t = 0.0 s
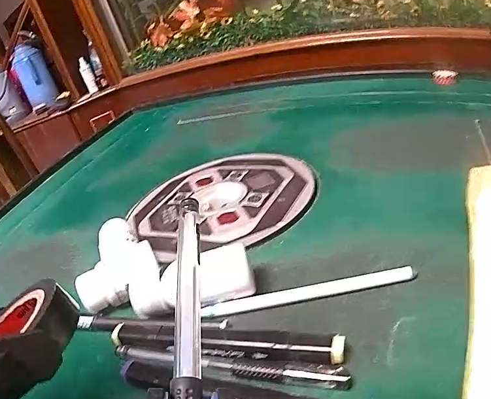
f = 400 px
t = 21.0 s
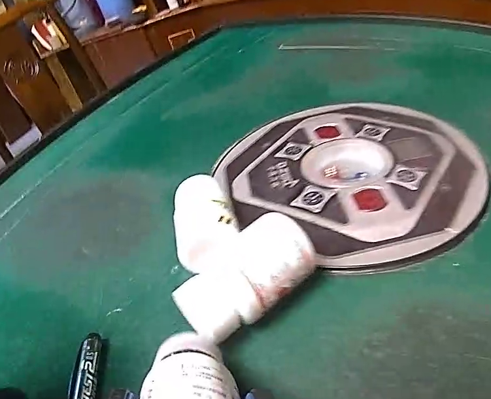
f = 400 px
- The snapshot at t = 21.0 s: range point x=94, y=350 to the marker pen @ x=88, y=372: 1.4 centimetres.
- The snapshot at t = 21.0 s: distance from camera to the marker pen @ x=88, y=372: 16.9 centimetres.
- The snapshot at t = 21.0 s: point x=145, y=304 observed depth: 21.0 centimetres.
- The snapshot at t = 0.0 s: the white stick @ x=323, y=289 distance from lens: 24.6 centimetres.
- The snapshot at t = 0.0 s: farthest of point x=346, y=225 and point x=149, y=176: Point x=149, y=176.
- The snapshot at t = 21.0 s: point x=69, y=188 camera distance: 35.8 centimetres.
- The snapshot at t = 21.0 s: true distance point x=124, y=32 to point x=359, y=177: 155.5 centimetres.
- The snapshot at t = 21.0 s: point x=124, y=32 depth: 153.1 centimetres.
